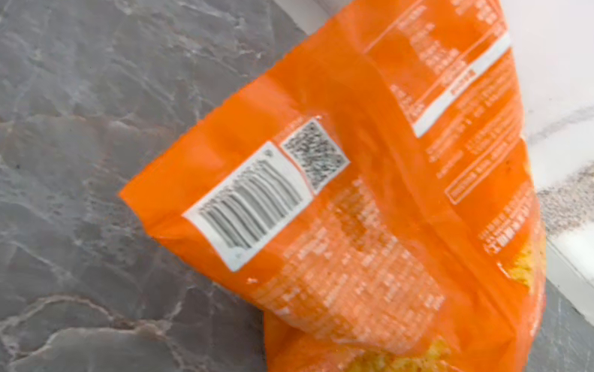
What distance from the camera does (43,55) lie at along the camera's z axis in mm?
137

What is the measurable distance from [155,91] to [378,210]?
7.4 cm

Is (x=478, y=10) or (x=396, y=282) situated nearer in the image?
(x=396, y=282)

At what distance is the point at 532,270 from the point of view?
16.2 cm

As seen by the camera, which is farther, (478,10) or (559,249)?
(559,249)

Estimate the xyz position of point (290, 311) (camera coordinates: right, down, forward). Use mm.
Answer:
(-2, 28, 121)

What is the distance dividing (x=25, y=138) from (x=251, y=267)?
6.8cm

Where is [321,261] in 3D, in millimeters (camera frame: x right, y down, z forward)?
(5, 18, 126)

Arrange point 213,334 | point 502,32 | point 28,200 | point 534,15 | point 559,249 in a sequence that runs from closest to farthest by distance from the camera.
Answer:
point 28,200, point 213,334, point 502,32, point 534,15, point 559,249

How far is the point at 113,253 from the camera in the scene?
5.23 inches

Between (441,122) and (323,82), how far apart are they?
1.48 inches

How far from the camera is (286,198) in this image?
12.7cm

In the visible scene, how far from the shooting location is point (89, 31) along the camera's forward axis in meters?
0.147

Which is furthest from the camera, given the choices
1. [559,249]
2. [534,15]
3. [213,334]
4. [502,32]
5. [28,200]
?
[559,249]

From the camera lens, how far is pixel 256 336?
0.501 feet

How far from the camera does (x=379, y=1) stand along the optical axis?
0.497 feet

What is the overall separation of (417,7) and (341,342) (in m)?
0.091

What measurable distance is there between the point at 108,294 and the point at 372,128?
0.083 metres

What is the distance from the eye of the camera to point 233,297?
15.1 centimetres

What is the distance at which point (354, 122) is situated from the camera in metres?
0.142

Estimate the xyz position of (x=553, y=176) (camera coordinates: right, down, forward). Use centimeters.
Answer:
(12.2, -0.3, 26.1)

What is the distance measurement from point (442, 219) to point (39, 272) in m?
0.110
